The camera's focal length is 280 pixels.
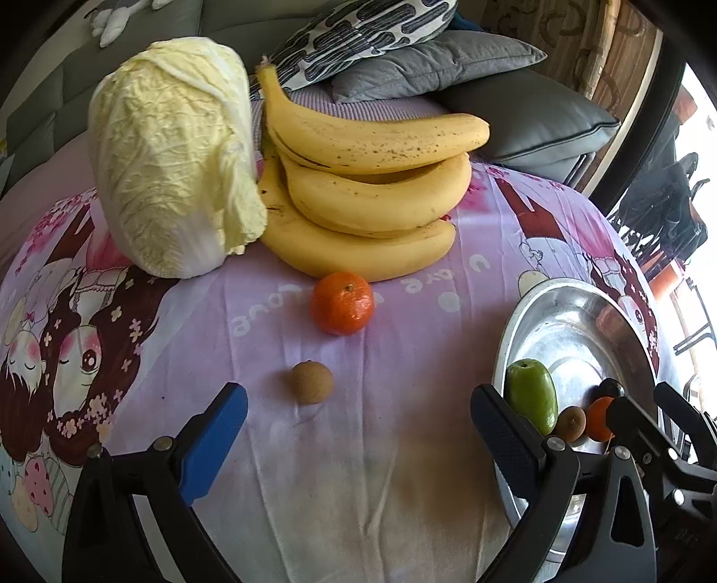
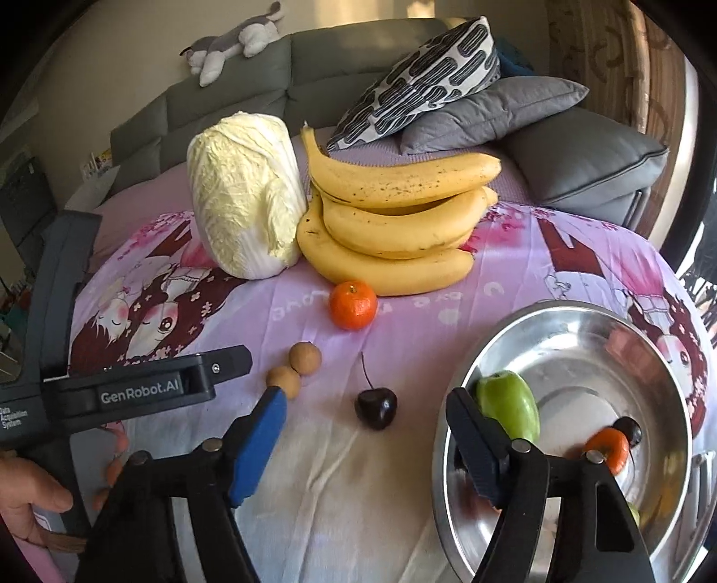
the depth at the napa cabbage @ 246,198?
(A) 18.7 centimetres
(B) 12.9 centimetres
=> (A)
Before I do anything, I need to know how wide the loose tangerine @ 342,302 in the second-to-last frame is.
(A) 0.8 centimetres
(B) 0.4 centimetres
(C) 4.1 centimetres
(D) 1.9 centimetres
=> (C)
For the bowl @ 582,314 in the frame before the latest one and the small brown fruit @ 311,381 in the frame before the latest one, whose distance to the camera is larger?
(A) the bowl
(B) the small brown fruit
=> (A)
